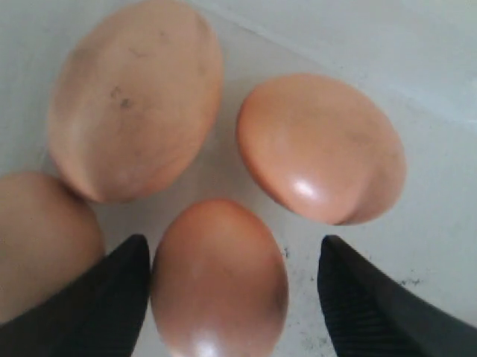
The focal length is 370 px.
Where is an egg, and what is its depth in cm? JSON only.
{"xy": [219, 299], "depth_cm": 9.4}
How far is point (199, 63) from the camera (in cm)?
9.5
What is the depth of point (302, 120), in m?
0.100
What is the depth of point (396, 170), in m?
0.112
